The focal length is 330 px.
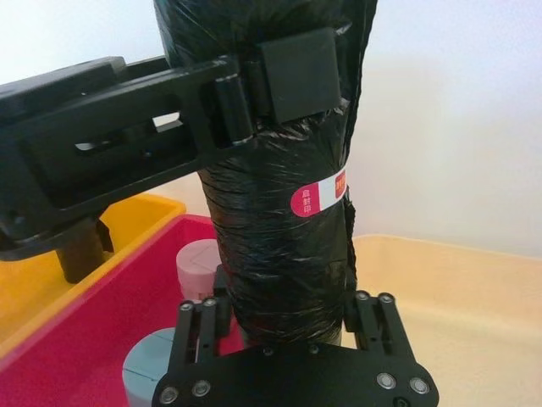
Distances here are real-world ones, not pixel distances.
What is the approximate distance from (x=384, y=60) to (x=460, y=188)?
0.156 metres

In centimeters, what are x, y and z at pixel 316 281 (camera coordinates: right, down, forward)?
(1.6, 2.9, 12.4)

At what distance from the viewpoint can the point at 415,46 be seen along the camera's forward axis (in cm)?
30.7

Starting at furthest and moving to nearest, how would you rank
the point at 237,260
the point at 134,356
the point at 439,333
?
1. the point at 439,333
2. the point at 134,356
3. the point at 237,260

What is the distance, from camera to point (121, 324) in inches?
11.73

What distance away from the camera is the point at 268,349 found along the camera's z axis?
0.375 ft

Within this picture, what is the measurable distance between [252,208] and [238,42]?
4.7cm

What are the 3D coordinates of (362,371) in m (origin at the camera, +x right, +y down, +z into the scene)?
(0.028, 0.053, 0.104)

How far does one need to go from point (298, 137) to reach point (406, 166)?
0.304 metres

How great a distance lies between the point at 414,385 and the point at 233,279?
2.79 inches

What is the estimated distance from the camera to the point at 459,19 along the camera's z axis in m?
0.286

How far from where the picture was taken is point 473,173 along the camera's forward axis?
1.119 feet

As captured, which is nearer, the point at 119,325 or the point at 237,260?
the point at 237,260

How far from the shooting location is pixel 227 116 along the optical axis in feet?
0.262

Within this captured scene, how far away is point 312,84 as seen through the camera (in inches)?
3.34

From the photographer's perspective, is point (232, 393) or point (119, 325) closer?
point (232, 393)

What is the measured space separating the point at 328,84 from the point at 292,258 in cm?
5.9

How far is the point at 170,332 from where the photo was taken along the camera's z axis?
211 millimetres

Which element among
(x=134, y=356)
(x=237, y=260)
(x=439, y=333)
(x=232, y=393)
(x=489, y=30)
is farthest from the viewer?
(x=439, y=333)

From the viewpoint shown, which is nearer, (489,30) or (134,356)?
(134,356)

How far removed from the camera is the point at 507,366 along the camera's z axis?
291mm

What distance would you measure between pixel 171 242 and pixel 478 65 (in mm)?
341

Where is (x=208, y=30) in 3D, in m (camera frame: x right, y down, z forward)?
(-0.016, -0.043, 0.082)
